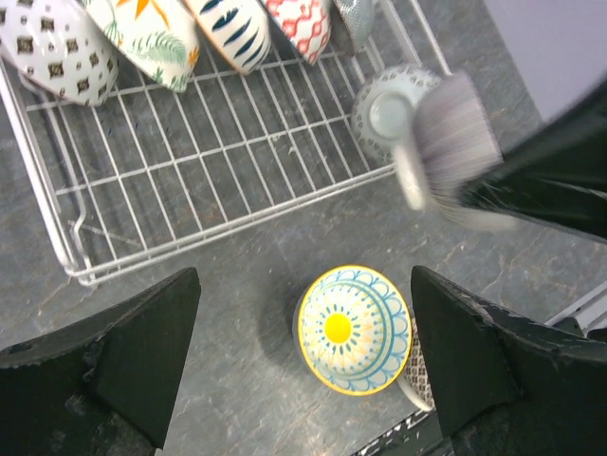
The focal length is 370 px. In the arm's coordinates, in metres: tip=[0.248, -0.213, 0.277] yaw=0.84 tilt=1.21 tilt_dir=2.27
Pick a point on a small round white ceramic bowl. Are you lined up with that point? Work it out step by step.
Small round white ceramic bowl: at (51, 40)
Spot straight below the gripper: (218, 318)
Error right in the image ~ -0.150 m
Error up in the image ~ 0.188 m
Image right, in the arm's axes = (cos(yaw), sin(yaw)) = (cos(0.84), sin(0.84)) = (0.667, 0.745)
Image up, in the arm's axes = (-sin(yaw), cos(yaw)) = (-0.745, 0.667)
Move = error right * image right + error up * image up = -0.150 * (0.667, 0.745) + 0.188 * (-0.745, 0.667) = (-0.240, 0.014) m
Target = tip + move = (0.248, -0.213) + (-0.240, 0.014) = (0.008, -0.199) m
Length of the move = sqrt((-0.240)**2 + 0.014**2) = 0.240 m
Lined up (within 0.02 m)? 0.240 >= 0.02, so no
